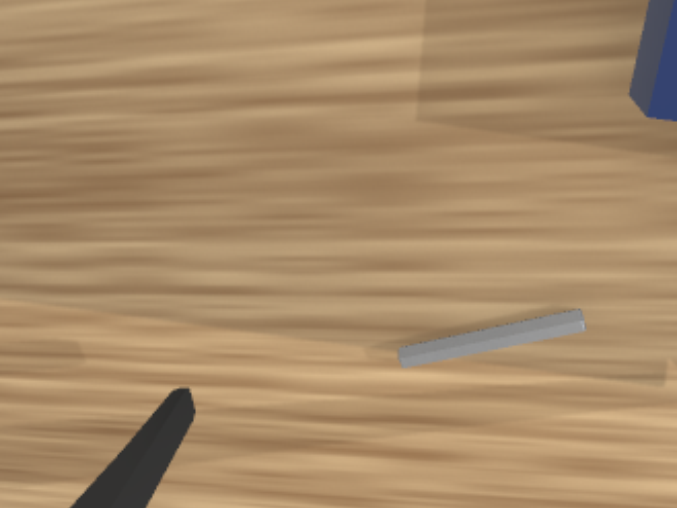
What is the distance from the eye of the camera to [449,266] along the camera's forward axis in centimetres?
10.3

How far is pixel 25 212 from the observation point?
5.22 inches

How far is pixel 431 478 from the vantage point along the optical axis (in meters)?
0.130

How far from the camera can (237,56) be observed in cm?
9.9

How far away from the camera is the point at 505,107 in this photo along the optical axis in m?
0.085

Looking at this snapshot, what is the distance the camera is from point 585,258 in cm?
9.3

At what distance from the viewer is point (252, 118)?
103 mm
